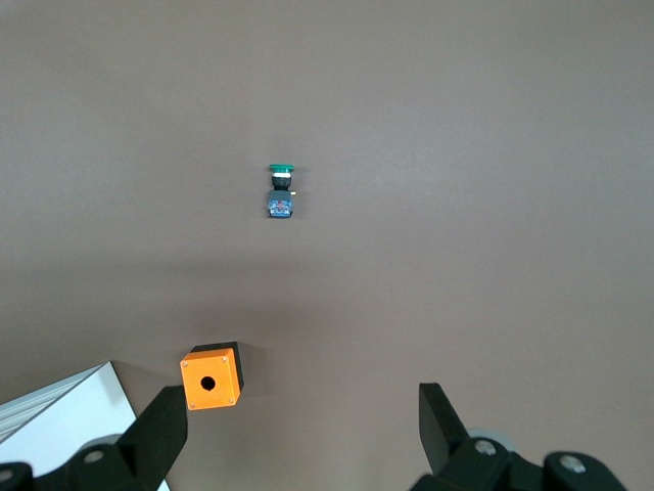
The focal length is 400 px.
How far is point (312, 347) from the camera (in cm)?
64.6
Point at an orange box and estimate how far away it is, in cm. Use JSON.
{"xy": [212, 375], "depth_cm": 58.9}
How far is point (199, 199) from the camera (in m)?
0.618
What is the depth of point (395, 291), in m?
0.634
